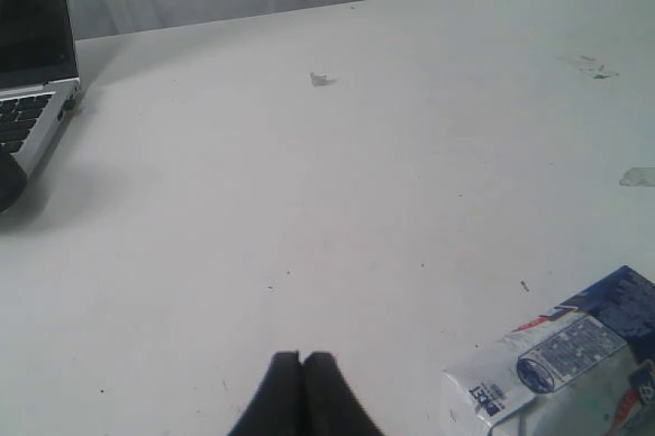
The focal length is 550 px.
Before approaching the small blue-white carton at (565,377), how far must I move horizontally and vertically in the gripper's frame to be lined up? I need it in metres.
Move the gripper 0.093 m right and 0.039 m down.

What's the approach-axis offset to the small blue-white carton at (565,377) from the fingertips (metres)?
0.064 m or so.

